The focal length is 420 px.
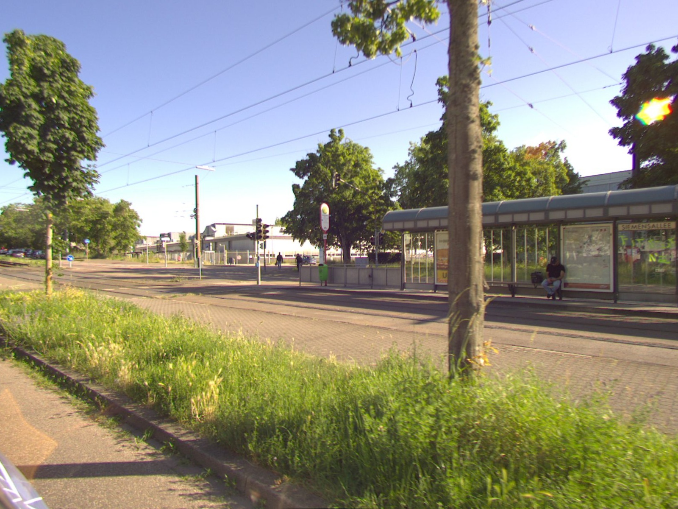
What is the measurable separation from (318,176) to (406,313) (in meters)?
30.1

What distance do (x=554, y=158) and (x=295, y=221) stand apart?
79.7 feet

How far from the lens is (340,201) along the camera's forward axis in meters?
32.6

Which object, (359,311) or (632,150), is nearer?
(359,311)

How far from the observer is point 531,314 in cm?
1015

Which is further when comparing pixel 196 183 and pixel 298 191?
pixel 196 183

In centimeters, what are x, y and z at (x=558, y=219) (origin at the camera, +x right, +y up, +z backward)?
(588, 90, -1142)

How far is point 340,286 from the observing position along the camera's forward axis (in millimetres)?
18252

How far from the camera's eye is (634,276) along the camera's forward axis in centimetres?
1149

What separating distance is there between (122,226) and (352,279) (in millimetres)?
64828

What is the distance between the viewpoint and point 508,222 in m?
12.3

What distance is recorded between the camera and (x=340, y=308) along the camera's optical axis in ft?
38.3

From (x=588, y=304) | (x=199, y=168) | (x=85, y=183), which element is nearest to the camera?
(x=85, y=183)

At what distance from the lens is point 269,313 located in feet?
36.2

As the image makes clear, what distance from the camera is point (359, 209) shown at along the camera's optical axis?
36.7 m

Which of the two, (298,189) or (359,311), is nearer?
(359,311)

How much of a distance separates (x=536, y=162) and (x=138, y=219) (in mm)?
64799

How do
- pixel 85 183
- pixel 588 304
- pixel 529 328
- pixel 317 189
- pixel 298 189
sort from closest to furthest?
pixel 529 328
pixel 85 183
pixel 588 304
pixel 298 189
pixel 317 189

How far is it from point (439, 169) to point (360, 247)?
70.8ft

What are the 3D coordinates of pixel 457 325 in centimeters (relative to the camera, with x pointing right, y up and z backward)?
(244, -142, -871)

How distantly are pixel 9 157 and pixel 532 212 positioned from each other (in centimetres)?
1314

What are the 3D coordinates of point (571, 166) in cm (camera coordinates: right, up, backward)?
(1930, 706, -3534)

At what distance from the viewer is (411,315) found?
1028 cm
